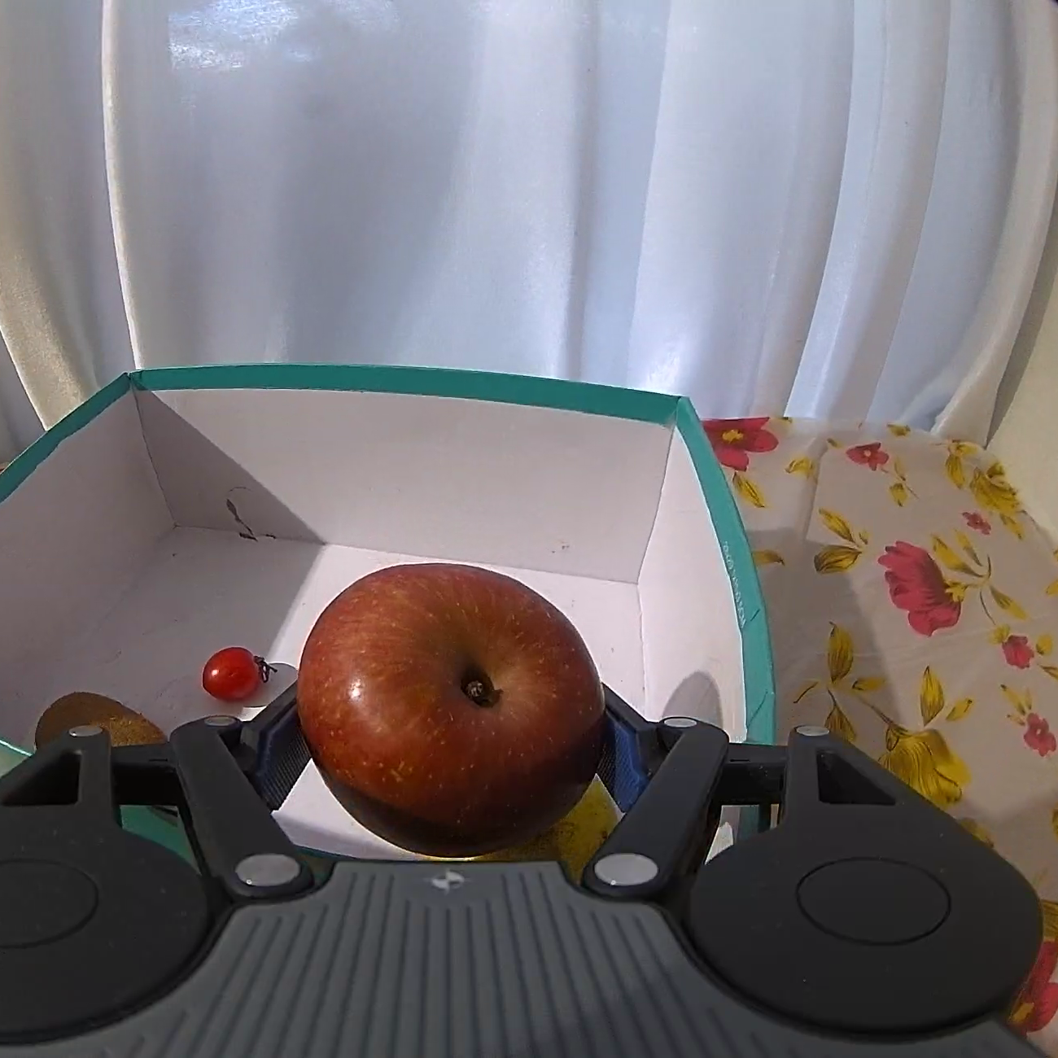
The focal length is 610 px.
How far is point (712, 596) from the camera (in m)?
0.186
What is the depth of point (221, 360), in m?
0.399
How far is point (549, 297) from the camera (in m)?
0.380
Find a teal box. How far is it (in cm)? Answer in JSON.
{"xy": [405, 378], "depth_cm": 26.6}
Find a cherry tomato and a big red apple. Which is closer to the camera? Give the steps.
Cherry tomato: pixel (229, 673), depth ~ 24.8 cm
Big red apple: pixel (452, 699), depth ~ 10.0 cm
Compare the depths: 10.0 < 24.8
Closer to the camera: big red apple
